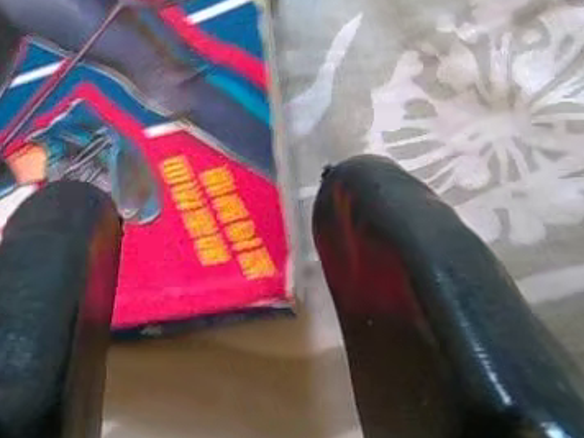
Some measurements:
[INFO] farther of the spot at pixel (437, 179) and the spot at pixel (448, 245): spot at pixel (437, 179)
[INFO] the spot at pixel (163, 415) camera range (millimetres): 145
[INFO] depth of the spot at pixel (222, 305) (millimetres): 144
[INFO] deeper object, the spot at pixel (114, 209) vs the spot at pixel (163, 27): spot at pixel (163, 27)
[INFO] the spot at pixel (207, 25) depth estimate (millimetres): 163
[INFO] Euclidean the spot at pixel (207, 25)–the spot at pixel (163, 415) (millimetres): 95
